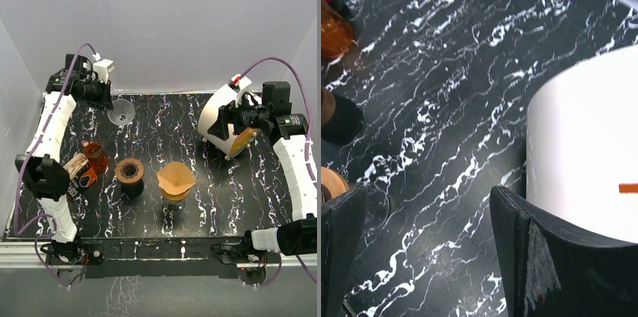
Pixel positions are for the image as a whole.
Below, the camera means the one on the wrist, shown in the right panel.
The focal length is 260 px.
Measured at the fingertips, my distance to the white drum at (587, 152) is 14 cm.
